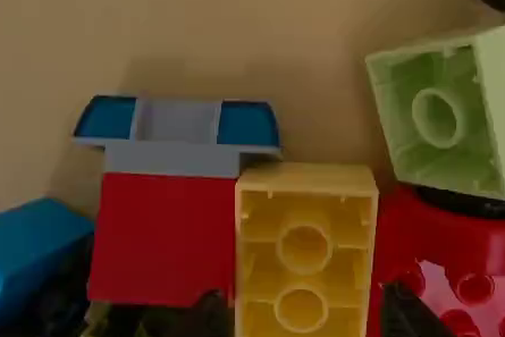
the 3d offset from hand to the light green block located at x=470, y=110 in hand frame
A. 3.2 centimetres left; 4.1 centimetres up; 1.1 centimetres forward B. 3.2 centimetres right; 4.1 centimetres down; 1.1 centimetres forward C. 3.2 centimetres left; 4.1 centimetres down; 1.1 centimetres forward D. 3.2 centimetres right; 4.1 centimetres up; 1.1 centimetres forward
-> D
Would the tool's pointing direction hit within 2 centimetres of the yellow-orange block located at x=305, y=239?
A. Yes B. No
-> A
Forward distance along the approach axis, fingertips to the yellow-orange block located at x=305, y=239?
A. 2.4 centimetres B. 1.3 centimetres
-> B
